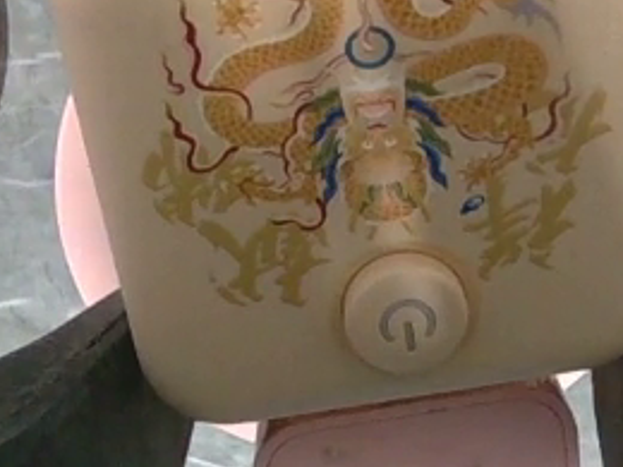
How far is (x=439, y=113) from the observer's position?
0.317 ft

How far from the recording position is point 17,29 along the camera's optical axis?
183 millimetres

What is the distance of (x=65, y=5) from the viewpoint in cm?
9.5

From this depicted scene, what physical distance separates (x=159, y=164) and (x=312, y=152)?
0.047 feet

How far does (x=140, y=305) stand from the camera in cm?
10.6

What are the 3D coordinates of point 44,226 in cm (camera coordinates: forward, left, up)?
(19.9, 4.9, 0.2)

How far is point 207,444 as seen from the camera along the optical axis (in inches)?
8.76

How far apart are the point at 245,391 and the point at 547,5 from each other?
0.163 feet

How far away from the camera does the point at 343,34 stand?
3.69 inches

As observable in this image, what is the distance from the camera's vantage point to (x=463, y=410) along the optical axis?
0.384 ft

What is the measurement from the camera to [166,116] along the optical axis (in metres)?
0.10

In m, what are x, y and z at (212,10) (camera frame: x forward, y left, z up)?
(0.094, 0.009, 0.020)

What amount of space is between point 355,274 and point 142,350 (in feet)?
0.08

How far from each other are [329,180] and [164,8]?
0.02 metres

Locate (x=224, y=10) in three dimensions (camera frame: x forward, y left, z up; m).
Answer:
(0.093, 0.008, 0.020)

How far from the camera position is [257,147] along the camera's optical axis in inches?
3.88

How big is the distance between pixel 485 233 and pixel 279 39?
2.8cm
